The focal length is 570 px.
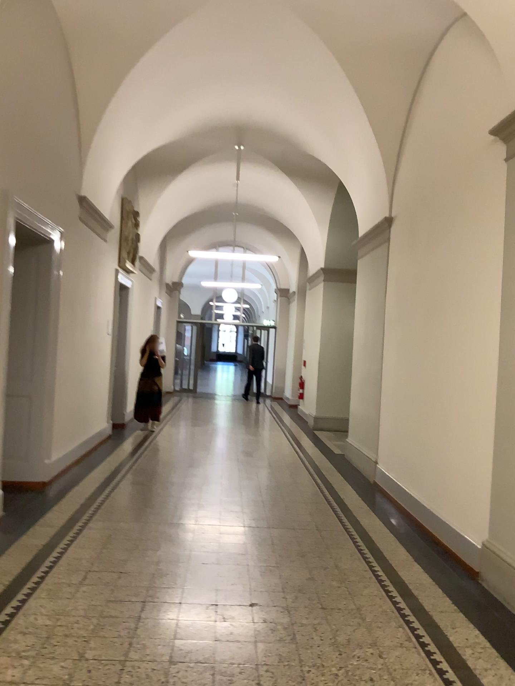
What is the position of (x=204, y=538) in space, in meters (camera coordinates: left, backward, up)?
(0.40, -4.22, -1.46)

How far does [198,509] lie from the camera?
4922mm

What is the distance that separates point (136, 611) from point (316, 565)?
4.28 ft

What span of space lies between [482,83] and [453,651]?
373 centimetres

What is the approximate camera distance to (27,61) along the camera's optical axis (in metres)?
4.50

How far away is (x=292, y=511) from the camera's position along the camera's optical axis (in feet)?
16.4

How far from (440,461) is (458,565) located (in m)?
0.86

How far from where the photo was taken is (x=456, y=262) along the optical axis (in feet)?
14.9

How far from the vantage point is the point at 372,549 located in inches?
165

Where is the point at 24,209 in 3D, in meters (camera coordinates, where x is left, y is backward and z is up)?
(1.86, -4.53, 1.05)

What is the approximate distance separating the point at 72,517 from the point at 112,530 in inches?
17.4

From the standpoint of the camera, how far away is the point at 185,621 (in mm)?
2979

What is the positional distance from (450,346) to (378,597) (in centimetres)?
210

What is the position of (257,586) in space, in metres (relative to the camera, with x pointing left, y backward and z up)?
(0.01, -3.45, -1.49)

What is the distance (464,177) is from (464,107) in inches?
22.0

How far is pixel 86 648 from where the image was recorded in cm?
266

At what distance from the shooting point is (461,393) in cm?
432

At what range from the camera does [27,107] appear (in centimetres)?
448
